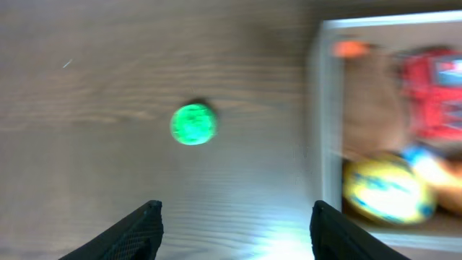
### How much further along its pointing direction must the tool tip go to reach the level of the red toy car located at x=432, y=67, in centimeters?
Close to 16.5 cm.

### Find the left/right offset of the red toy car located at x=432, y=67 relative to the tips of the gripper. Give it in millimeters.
Should be 199 mm right.

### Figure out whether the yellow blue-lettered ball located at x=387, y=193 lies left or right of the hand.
Right, I think.

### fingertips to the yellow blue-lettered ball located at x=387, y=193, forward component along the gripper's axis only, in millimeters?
88 mm ahead.

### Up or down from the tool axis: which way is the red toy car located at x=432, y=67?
In the gripper's frame, the vertical direction toward the red toy car located at x=432, y=67 is up.

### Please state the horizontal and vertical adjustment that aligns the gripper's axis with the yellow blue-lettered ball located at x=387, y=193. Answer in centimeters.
It's 13.6 cm right and 6.7 cm down in the gripper's frame.

